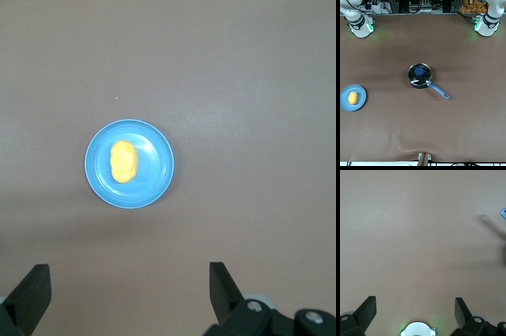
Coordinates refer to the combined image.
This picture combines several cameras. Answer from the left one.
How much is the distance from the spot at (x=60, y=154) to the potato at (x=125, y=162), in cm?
Around 17.1 cm.

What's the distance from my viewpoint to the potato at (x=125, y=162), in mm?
Roughly 557 mm from the viewpoint.

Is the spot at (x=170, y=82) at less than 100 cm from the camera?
Yes.

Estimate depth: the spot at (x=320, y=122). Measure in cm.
Roughly 62.6 cm from the viewpoint.

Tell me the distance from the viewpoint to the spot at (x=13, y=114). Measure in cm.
Roughly 60.0 cm.

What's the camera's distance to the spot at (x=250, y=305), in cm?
About 10.7 cm from the camera.

